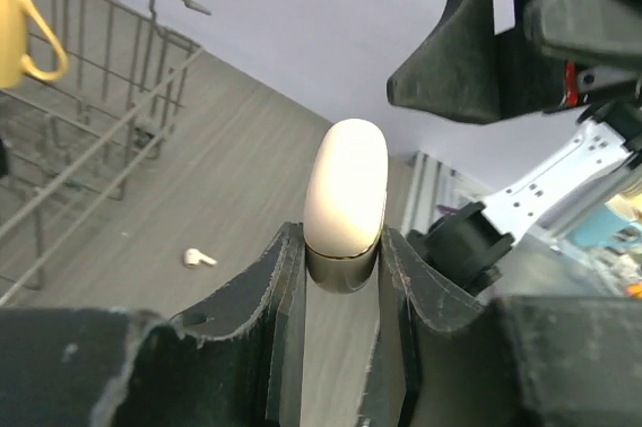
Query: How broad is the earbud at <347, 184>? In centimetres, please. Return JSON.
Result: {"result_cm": 2.2}
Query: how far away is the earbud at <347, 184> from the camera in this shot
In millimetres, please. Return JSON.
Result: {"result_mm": 123}
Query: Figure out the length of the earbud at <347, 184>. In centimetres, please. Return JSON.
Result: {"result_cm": 5.3}
